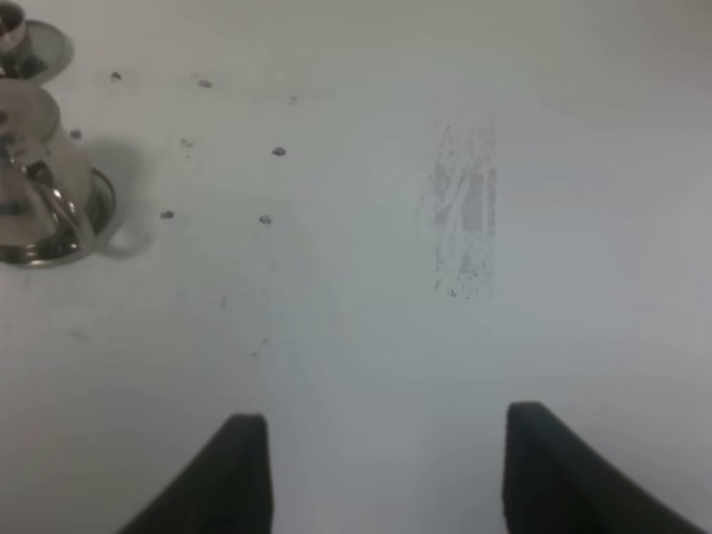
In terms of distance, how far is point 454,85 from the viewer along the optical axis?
56.3 cm

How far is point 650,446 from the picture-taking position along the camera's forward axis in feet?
1.248

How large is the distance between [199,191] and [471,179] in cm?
19.7

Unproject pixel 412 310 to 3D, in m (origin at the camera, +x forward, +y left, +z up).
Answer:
(0.430, -0.034, -0.027)

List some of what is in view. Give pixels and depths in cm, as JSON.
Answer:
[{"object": "teapot", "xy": [33, 184], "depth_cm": 40.4}]

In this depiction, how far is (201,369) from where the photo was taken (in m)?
0.404

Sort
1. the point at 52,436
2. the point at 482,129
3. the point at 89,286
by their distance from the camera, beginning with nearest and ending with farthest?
the point at 52,436 < the point at 89,286 < the point at 482,129

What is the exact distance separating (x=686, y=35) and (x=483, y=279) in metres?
0.343

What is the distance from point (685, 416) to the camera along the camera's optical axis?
1.286ft

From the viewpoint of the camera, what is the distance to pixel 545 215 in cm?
48.0

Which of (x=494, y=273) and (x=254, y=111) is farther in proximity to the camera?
(x=254, y=111)

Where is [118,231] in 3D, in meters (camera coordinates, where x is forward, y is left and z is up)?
(0.463, 0.163, 0.025)

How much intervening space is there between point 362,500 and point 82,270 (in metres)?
0.234

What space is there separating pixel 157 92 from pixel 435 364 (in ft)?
1.048

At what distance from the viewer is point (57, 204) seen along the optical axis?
1.389ft

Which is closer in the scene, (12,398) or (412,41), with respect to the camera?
(12,398)

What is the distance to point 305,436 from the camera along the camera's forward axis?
0.380 meters

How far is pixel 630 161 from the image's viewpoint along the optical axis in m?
0.513
